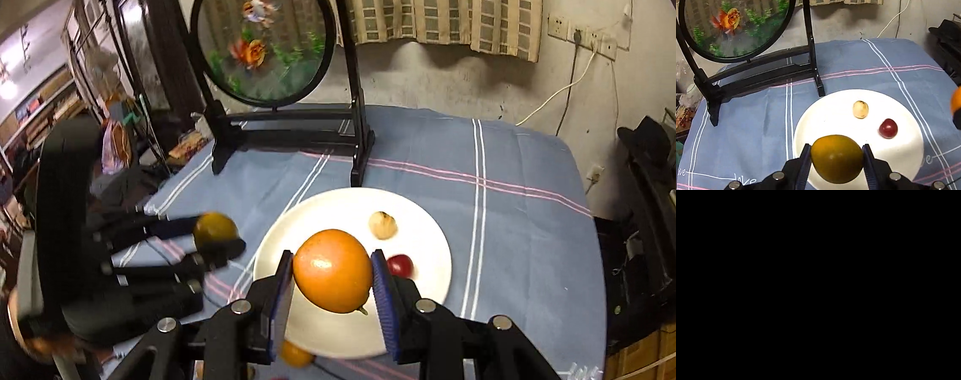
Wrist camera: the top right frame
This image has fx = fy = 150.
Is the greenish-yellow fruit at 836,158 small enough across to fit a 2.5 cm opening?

no

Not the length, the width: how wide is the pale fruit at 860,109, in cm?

3.5

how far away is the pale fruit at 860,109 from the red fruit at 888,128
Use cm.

7.3

